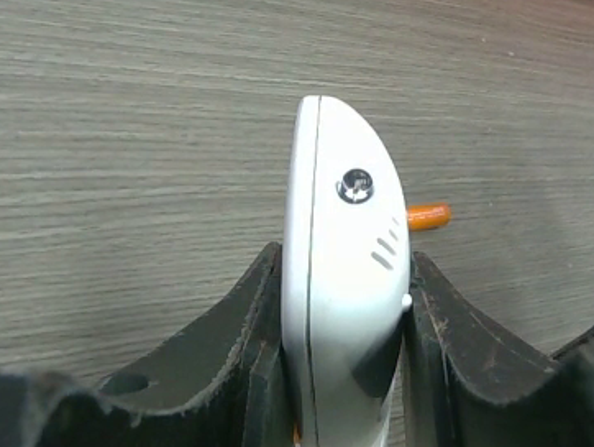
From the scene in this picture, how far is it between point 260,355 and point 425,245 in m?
0.19

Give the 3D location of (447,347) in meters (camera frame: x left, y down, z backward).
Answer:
(-0.021, 0.017, -0.088)

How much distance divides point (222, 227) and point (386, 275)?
145 millimetres

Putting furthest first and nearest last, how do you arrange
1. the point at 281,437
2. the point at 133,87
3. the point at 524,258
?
the point at 524,258
the point at 133,87
the point at 281,437

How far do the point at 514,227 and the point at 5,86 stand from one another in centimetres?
22.4

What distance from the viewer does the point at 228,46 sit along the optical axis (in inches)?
10.81

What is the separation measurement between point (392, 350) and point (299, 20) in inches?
8.93

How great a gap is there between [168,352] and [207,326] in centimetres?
1.1

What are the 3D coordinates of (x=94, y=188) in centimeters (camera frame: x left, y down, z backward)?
(6.6, -1.2, -22.0)

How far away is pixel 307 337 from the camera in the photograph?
3.88 inches

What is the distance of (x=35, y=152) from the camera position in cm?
21.7

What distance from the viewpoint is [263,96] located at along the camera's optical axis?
27.1cm

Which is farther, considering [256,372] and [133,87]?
[133,87]

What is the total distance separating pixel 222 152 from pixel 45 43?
0.07 meters

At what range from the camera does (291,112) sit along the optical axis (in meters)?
0.27

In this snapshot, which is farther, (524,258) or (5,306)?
(524,258)

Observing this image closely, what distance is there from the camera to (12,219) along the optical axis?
0.670 feet

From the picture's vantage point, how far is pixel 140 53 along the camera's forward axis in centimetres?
25.3

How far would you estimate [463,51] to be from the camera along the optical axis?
0.35 meters

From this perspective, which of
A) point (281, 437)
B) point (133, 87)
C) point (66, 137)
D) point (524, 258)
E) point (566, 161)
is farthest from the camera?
point (566, 161)

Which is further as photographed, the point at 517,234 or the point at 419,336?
the point at 517,234

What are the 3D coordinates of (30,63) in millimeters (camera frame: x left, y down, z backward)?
(92, -56, -230)

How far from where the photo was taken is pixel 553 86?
382 mm
